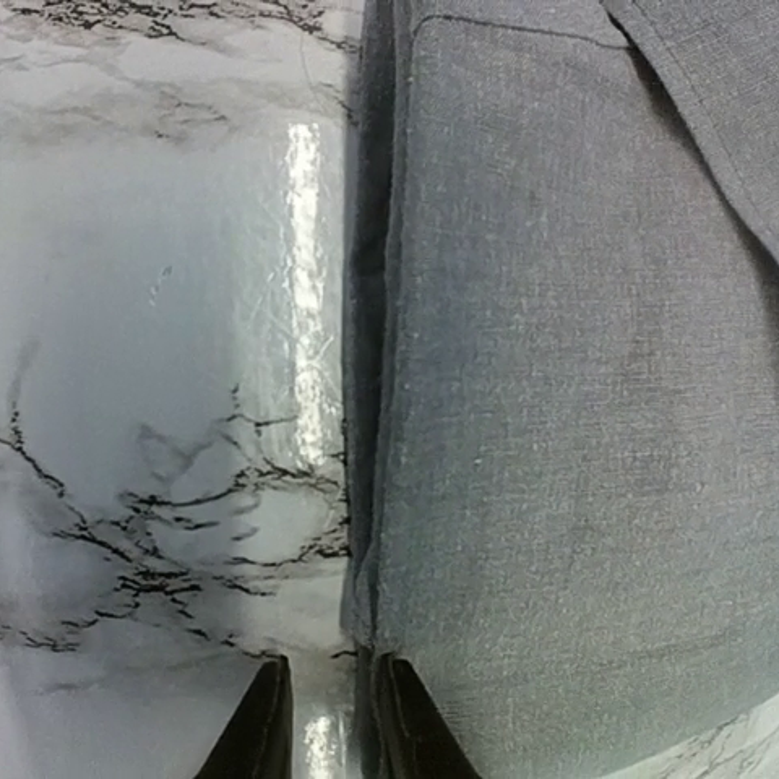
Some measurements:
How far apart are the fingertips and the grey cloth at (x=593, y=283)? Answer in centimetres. 9.4 centimetres
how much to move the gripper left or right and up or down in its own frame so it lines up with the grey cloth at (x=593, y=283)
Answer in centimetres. right by 5.3 centimetres and up by 6.6 centimetres
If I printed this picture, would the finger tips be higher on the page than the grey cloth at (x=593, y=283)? no
